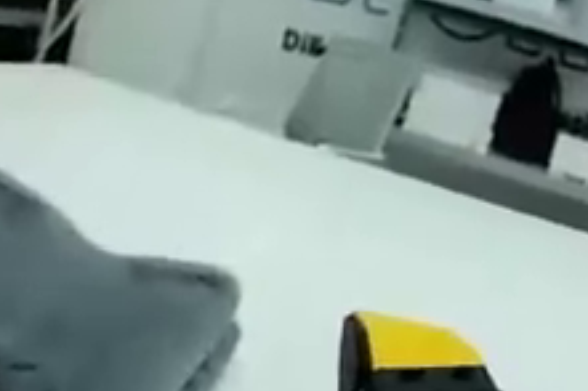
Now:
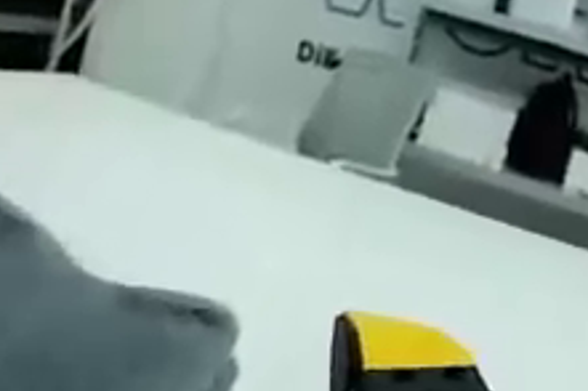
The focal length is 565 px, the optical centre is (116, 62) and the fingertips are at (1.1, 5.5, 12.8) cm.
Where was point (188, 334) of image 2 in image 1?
[194, 298]
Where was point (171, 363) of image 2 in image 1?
[180, 324]
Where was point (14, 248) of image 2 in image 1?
[25, 225]
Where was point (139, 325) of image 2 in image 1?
[149, 292]
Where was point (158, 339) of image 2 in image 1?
[166, 303]
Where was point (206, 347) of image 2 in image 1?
[210, 309]
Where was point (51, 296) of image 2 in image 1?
[65, 267]
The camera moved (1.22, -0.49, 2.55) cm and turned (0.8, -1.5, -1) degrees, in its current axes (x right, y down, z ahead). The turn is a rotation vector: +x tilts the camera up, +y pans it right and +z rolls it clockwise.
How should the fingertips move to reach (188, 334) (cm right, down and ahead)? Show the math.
Same point in image 1: (194, 298)
Lens distortion: too large to triangulate
Depth ≈ 28.4 cm
Right of the camera ≈ 4.0 cm
Down from the camera ≈ 15.1 cm
Offset = (right, down, depth) - fingertips = (4.0, 15.1, 28.4) - (1.1, 5.5, 12.8) = (2.9, 9.6, 15.6) cm
Is that point where the fingertips would close? no
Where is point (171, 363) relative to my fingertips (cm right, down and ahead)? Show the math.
Same point in image 1: (180, 324)
Lens distortion: too large to triangulate
Depth ≈ 25.9 cm
Right of the camera ≈ 2.8 cm
Down from the camera ≈ 15.4 cm
Offset = (right, down, depth) - fingertips = (2.8, 15.4, 25.9) - (1.1, 5.5, 12.8) = (1.7, 9.9, 13.1) cm
Is that point where the fingertips would close? no
